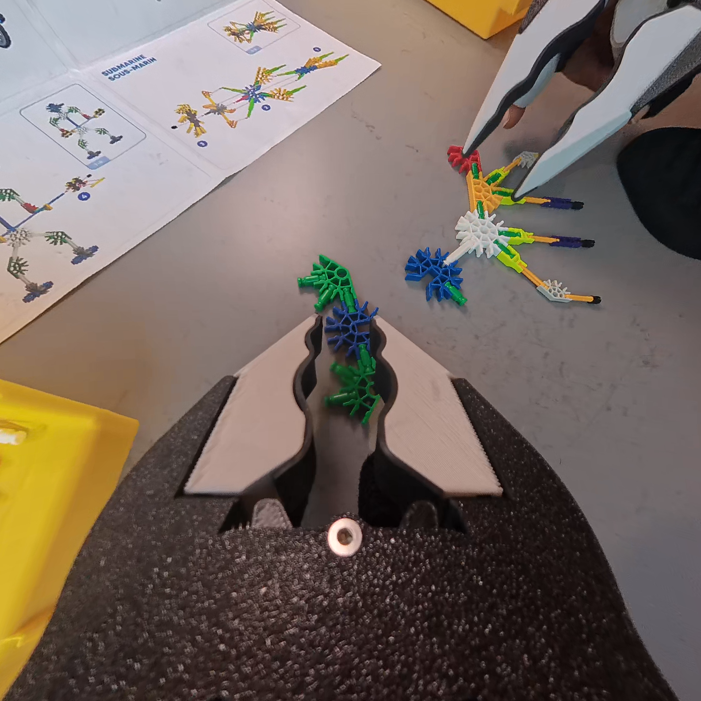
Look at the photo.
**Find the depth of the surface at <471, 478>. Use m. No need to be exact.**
Maybe 0.07 metres.

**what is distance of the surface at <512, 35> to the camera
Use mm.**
Looks like 304 millimetres.

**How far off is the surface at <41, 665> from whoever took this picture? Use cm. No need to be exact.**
Estimated at 4 centimetres.

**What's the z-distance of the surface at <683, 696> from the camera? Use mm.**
Roughly 135 millimetres from the viewpoint.

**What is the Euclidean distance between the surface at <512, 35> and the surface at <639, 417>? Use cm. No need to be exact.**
The distance is about 39 centimetres.

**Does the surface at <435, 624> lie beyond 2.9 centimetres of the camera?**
yep

